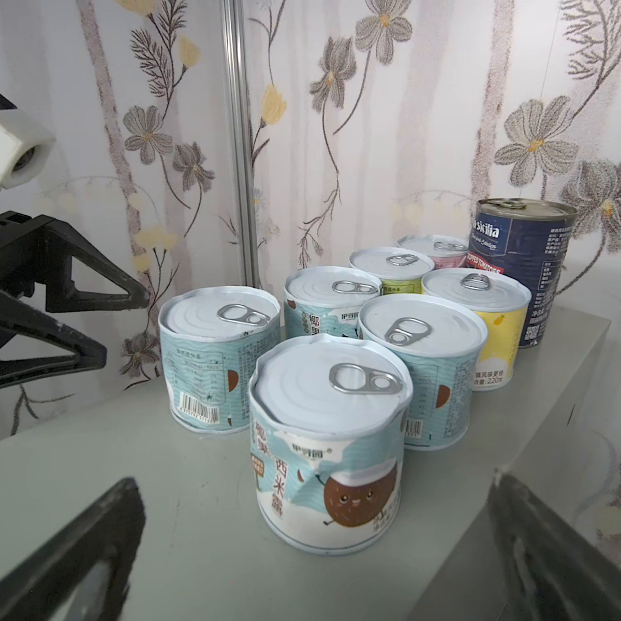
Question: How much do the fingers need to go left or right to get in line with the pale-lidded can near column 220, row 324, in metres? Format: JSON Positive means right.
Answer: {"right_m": -0.054}

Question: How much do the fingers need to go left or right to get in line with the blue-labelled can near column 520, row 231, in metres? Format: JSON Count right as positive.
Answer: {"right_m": 0.159}

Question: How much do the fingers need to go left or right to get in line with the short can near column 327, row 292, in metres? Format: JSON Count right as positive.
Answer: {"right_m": 0.012}

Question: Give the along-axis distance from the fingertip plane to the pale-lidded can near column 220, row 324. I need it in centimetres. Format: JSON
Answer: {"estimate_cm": 11.9}

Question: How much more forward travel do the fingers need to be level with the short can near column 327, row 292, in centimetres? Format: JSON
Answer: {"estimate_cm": 17.0}

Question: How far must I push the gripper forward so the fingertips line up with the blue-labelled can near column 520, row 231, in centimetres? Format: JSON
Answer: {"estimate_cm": 19.7}

